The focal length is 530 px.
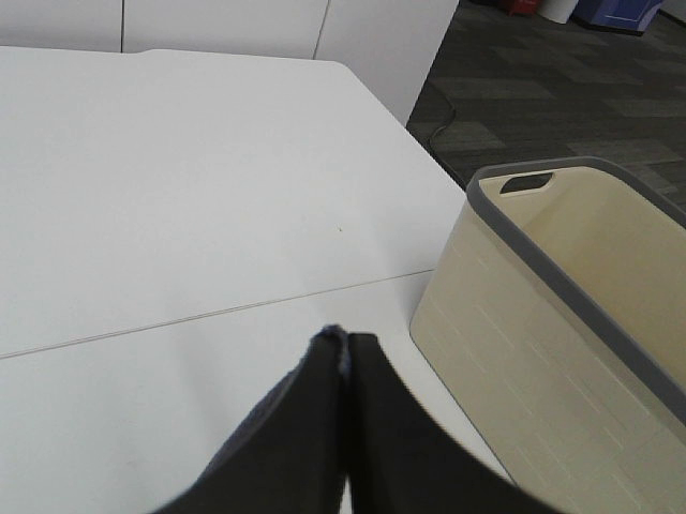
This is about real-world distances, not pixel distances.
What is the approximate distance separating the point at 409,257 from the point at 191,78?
50.3cm

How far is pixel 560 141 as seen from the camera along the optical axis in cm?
300.1

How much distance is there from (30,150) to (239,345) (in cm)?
38.2

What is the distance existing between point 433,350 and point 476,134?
239.1 cm

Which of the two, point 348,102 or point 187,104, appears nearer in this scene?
point 187,104

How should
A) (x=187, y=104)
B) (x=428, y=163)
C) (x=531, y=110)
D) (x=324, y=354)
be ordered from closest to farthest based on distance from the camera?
(x=324, y=354)
(x=187, y=104)
(x=428, y=163)
(x=531, y=110)

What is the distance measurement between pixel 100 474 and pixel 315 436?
1.353 feet

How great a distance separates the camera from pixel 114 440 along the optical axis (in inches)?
17.11

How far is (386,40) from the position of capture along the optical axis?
127.6cm

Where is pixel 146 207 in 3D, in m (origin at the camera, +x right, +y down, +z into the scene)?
(-0.238, -0.032, 0.649)

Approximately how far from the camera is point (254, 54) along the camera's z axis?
3.630 ft

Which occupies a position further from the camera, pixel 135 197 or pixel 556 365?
pixel 135 197

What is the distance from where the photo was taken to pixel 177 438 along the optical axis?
44.9 centimetres

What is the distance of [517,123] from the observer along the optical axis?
3.033 m

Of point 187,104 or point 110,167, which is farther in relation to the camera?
point 187,104

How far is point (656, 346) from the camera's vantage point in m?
0.602

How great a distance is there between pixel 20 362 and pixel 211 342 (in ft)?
0.534

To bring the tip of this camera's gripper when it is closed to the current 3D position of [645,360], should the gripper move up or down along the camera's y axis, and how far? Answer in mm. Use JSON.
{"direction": "down", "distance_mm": 59}

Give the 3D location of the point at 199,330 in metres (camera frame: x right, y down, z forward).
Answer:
(-0.143, 0.098, 0.537)

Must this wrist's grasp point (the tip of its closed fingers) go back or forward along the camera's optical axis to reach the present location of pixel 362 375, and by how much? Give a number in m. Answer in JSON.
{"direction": "back", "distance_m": 0.024}

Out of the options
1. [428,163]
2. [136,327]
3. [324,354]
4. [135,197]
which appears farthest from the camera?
[428,163]

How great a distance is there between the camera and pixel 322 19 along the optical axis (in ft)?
3.729

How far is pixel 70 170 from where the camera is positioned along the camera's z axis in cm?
66.1

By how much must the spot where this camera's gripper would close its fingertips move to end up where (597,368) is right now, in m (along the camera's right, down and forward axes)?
(0.199, 0.073, 0.293)

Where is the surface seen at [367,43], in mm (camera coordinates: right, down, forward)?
(61, -448, 1250)

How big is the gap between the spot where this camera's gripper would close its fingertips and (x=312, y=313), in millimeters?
479

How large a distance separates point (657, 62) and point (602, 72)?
116.7 centimetres
